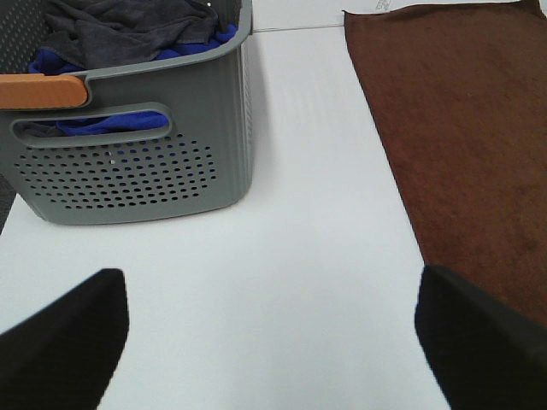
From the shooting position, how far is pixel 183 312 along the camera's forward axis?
14.99 inches

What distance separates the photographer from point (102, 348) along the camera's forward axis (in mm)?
104

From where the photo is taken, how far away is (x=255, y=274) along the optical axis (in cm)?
40.3

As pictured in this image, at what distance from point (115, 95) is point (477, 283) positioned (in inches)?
13.68

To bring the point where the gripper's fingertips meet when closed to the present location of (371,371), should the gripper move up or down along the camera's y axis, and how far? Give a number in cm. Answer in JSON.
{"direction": "down", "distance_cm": 11.7}

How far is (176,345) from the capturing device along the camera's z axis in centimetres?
36.2

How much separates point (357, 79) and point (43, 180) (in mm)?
418

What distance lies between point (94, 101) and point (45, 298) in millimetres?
202

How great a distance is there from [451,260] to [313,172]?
0.171 metres

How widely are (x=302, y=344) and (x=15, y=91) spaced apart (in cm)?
29.1

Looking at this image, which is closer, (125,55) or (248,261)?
(248,261)

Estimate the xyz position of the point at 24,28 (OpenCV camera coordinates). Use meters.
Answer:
(-0.288, -0.184, 0.495)

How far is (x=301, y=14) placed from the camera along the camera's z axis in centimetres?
71.6

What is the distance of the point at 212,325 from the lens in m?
0.371

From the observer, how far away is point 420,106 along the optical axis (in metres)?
0.554

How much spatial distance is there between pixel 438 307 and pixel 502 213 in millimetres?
380

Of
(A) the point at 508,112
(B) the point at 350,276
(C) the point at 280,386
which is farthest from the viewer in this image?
(A) the point at 508,112

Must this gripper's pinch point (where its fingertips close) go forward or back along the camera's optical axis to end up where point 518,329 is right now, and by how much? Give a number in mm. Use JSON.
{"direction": "back", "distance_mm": 36}

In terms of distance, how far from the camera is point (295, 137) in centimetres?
52.4

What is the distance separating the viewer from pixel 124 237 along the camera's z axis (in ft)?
1.430

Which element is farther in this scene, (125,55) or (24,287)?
(125,55)

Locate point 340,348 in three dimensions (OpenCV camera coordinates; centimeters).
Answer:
(5.7, 13.5, 35.5)

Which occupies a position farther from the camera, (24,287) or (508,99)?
(508,99)

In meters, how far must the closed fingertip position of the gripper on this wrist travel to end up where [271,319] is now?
0.266

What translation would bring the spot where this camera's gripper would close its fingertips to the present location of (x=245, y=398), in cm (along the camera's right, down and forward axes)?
(-2.0, 13.4, 21.1)

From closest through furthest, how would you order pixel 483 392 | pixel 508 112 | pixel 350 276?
1. pixel 483 392
2. pixel 350 276
3. pixel 508 112

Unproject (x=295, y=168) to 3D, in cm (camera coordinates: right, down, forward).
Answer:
(2.7, -2.1, 49.0)
